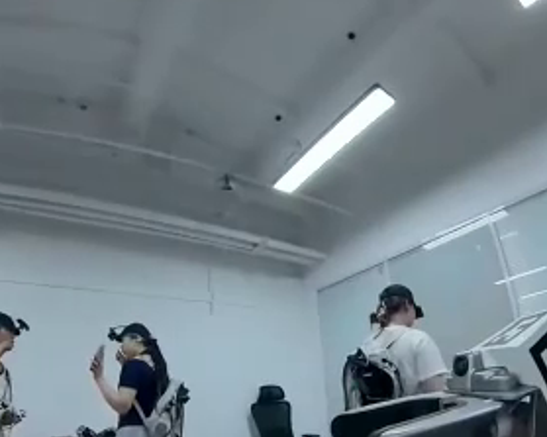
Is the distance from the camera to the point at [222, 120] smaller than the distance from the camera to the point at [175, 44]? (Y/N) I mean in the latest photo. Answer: N.
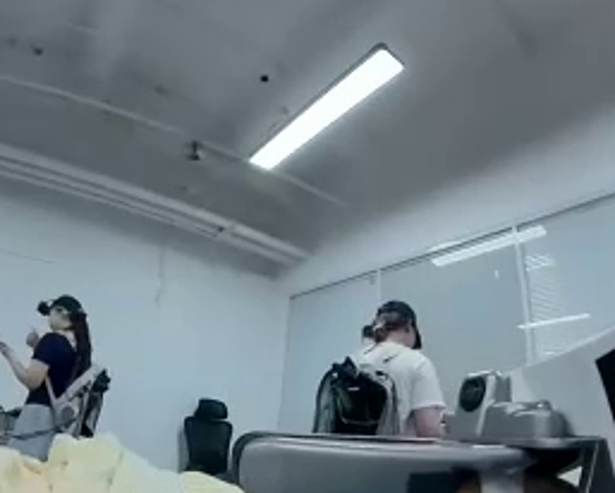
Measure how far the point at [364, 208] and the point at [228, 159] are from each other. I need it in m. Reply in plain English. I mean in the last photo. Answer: Estimated: 1.34 m.
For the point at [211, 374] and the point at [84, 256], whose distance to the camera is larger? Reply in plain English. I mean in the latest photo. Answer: The point at [211, 374] is the more distant one.
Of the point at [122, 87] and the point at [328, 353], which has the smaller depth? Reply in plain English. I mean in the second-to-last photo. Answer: The point at [122, 87] is closer.
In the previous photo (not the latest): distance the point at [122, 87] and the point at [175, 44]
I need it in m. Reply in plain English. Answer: It comes to 0.65 m.
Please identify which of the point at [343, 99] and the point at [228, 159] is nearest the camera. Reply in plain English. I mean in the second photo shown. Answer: The point at [343, 99] is nearer.
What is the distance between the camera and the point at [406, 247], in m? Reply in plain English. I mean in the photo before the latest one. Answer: That's 2.75 m.
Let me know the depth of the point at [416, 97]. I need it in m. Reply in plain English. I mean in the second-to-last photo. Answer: Looks like 2.82 m.
